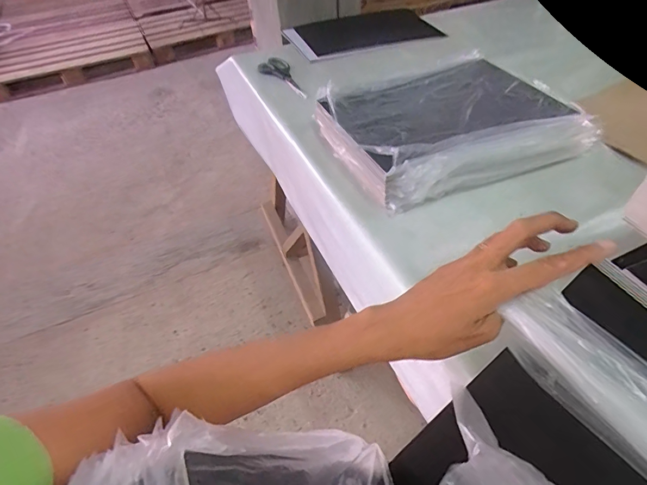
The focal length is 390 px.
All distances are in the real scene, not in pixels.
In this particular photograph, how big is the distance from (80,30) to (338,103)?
4.694ft

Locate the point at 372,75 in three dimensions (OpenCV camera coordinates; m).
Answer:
(0.100, -0.342, 0.805)

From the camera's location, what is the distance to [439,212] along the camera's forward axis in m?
0.59

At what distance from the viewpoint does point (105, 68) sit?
1936 millimetres

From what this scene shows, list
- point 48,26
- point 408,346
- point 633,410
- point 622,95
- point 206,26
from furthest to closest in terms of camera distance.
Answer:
point 206,26 > point 48,26 > point 622,95 > point 408,346 > point 633,410

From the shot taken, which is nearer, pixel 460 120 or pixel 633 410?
pixel 633 410

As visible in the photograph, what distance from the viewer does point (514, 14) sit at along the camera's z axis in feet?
3.41

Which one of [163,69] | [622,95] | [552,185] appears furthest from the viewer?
[163,69]

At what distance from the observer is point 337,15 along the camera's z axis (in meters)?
1.08

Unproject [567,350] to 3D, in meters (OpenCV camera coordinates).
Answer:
(0.161, 0.071, 0.259)

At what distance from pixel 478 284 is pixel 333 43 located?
3.026 feet

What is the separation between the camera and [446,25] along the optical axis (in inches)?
40.12

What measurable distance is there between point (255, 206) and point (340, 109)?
107.7 centimetres

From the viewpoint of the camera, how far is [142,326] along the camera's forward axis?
1344 mm

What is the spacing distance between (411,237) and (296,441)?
0.38 meters

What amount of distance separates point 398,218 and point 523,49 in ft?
2.06

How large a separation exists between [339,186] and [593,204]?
1.261 feet

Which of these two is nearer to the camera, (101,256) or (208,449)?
(208,449)

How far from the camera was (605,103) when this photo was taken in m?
0.71

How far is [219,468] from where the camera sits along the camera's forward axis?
23.8 centimetres

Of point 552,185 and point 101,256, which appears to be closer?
point 552,185

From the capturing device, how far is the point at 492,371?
390 millimetres

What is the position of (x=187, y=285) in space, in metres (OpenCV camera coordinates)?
(-0.499, 0.157, 1.443)
